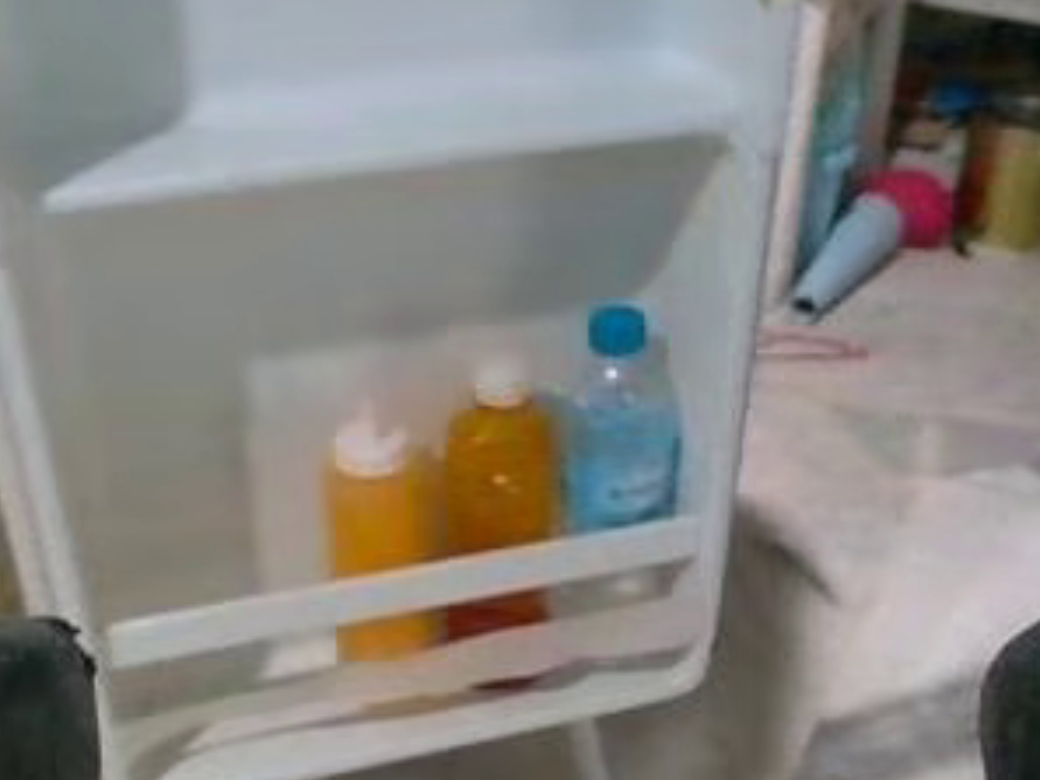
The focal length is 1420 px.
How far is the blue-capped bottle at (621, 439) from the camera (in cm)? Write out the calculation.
Actual size ≈ 11.8 cm
Edges: (621, 302), (621, 526)
Size in pixels = 526 − 302 = 224 px
Depth = focal length × actual size / size in pixels = 1420 × 11.8 / 224 = 74.8 cm
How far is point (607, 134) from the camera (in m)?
0.615
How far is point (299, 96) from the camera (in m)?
0.620
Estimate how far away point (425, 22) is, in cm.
62.1
